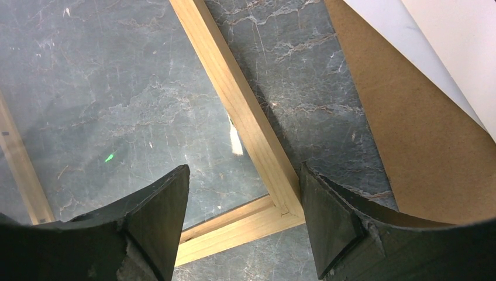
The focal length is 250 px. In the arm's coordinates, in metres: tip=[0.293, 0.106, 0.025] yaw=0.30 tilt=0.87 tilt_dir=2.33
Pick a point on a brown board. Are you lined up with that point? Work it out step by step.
Brown board: at (436, 147)
Where the gripper would land if lowered straight down: (250, 166)
Gap right in the picture ≈ 0.095 m
Gap up in the picture ≈ 0.018 m
Picture right, in the arm's axes = (cos(yaw), sin(yaw)) = (cos(0.30), sin(0.30)) = (0.955, 0.296)
Picture up, in the arm's axes = (-sin(yaw), cos(yaw)) = (-0.296, 0.955)
Move = gap right · picture right + gap up · picture up = 0.095 · (0.955, 0.296) + 0.018 · (-0.296, 0.955) = (0.085, 0.045) m
Goal = tip + move = (0.293, 0.106) + (0.085, 0.045) = (0.378, 0.151) m
Distance to move = √(0.085² + 0.045²) = 0.096 m
Lined up (within 0.02 m)? 0.096 ≥ 0.02, so no
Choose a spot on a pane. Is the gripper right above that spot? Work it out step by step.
Pane: at (117, 110)
Where the gripper would land if lowered straight down: (250, 166)
Gap right in the picture ≈ -0.140 m
Gap up in the picture ≈ 0.033 m
Picture right, in the arm's axes = (cos(yaw), sin(yaw)) = (cos(0.30), sin(0.30)) = (0.955, 0.296)
Picture up, in the arm's axes = (-sin(yaw), cos(yaw)) = (-0.296, 0.955)
Move = gap right · picture right + gap up · picture up = -0.140 · (0.955, 0.296) + 0.033 · (-0.296, 0.955) = (-0.143, -0.010) m
Goal = tip + move = (0.293, 0.106) + (-0.143, -0.010) = (0.150, 0.096) m
Distance to move = √((-0.143)² + (-0.010)²) = 0.143 m
Lined up (within 0.02 m)? 0.143 ≥ 0.02, so no
